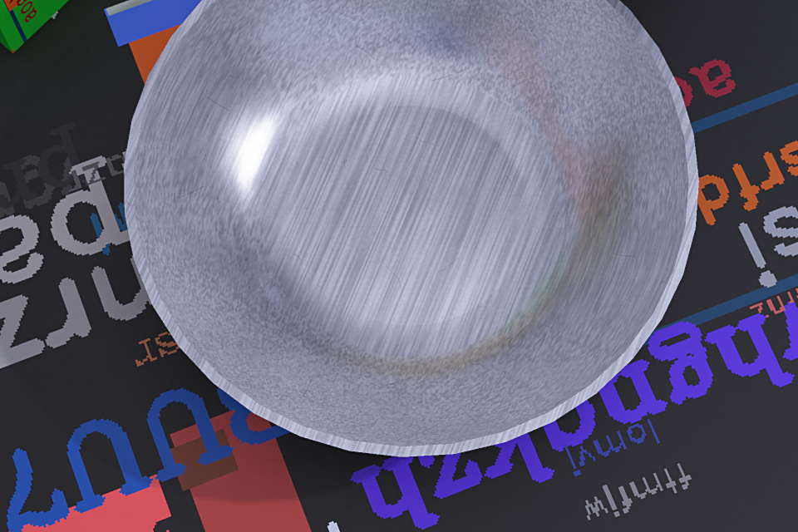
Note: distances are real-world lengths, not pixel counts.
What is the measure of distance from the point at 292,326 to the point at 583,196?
10.0 centimetres

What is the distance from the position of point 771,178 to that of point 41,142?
23.6 centimetres

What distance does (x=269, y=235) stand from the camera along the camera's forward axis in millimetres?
579

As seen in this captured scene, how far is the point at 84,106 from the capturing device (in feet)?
1.959

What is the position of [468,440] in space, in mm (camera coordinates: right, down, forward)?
(20, 50, 522)

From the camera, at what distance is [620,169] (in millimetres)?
570

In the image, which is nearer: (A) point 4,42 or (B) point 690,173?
(B) point 690,173

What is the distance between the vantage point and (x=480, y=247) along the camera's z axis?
57.8cm

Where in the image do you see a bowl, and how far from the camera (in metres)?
(411, 210), 0.581 metres

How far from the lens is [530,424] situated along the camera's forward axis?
523 mm

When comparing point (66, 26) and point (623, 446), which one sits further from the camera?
point (66, 26)

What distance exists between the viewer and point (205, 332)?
1.781 feet

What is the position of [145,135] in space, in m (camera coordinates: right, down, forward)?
(-0.077, -0.039, 0.553)

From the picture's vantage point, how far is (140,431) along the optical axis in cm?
56.5

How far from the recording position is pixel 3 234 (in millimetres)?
584

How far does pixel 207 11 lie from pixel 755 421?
21.1 centimetres
